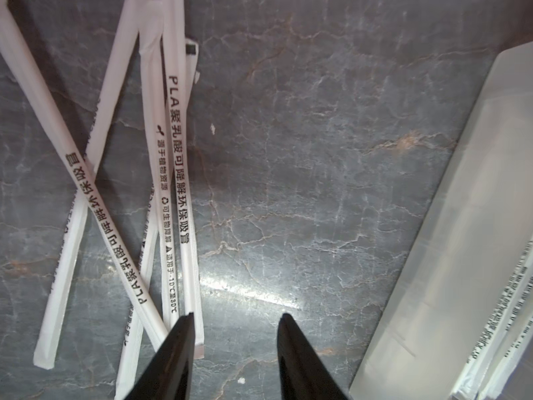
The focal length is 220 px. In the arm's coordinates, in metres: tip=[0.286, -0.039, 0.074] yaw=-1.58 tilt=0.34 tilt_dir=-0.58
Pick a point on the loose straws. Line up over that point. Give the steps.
Loose straws: at (181, 173)
Spot straight below the gripper: (217, 258)
Offset right in the image ≈ -0.023 m
Offset up in the image ≈ 0.056 m
Image right, in the arm's axes = (cos(yaw), sin(yaw)) = (cos(-1.58), sin(-1.58)) = (-0.009, -1.000)
Image up, in the arm's axes = (-sin(yaw), cos(yaw)) = (1.000, -0.009)
Move = offset right × image right + offset up × image up = -0.023 × (-0.009, -1.000) + 0.056 × (1.000, -0.009) = (0.056, 0.022) m
Goal = tip + move = (0.286, -0.039) + (0.056, 0.022) = (0.342, -0.017) m
Distance to move = √(0.056² + 0.022²) = 0.060 m
Lined up already (within 0.02 m)? 0.060 ≥ 0.02, so no
